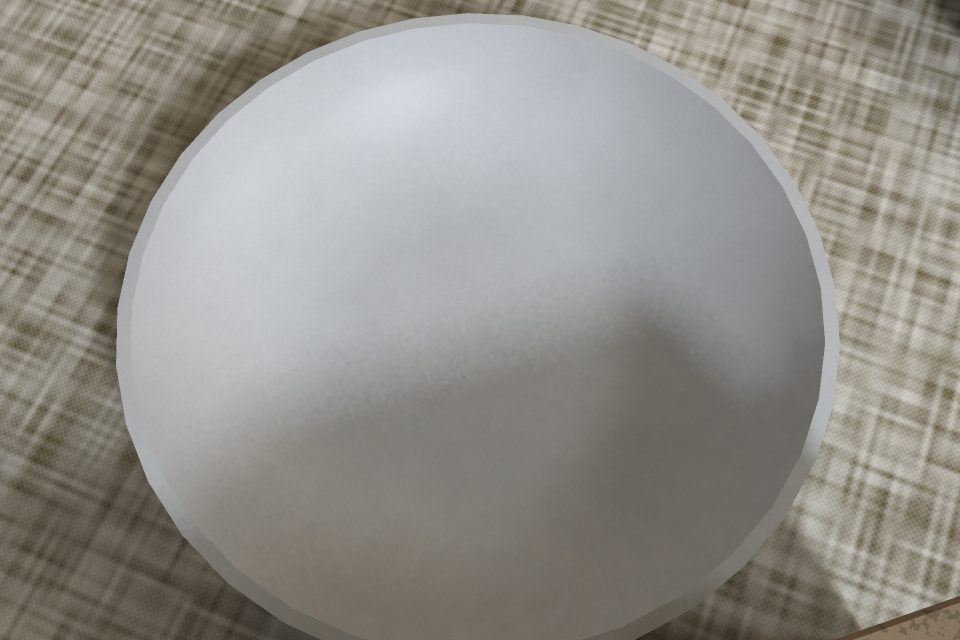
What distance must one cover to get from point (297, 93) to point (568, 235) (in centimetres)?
7.2

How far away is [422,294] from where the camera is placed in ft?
0.828

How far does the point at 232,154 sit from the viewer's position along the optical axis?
245 millimetres

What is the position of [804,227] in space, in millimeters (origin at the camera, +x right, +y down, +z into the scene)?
(70, -20, 231)

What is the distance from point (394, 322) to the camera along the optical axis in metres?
0.249

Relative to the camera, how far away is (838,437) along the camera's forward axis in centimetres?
24.2

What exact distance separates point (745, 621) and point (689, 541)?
27 millimetres

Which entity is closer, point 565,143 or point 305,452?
point 305,452

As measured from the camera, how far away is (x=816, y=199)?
0.267 meters

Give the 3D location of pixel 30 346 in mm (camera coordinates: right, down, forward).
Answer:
(-106, 6, 252)

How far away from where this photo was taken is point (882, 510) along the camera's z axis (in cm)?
23.5

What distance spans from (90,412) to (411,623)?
0.307 ft

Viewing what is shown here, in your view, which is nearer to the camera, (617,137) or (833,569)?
(833,569)

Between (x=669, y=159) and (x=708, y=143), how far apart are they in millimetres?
10

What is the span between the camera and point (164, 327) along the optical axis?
0.753 feet

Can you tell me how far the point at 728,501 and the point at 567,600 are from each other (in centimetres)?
3.8

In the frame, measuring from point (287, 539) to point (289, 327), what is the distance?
2.08 inches

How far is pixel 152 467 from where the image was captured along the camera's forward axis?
0.686 feet

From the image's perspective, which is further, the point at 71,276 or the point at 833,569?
the point at 71,276

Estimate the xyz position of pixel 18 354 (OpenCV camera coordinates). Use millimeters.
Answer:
(-108, 8, 251)

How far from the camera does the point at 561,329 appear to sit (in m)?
0.248
